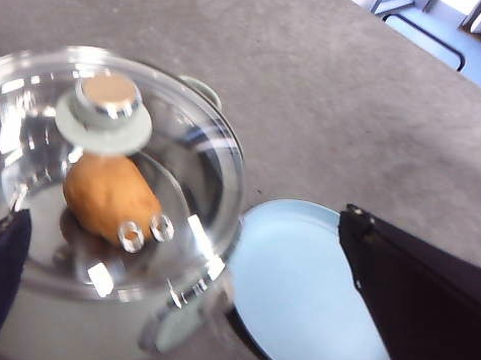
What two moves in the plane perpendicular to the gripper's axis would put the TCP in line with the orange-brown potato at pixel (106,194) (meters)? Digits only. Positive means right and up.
[-0.066, -0.110]
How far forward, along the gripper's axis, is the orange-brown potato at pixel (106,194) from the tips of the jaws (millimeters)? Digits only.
217
